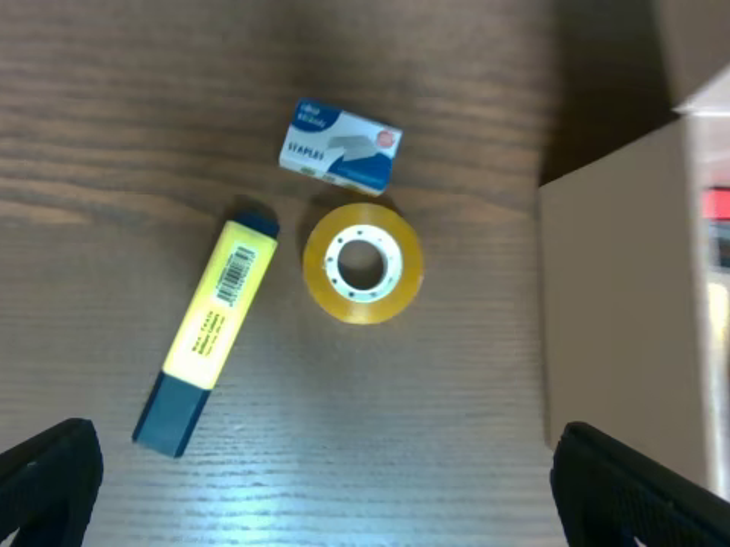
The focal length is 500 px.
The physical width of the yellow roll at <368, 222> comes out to 5.5 cm.
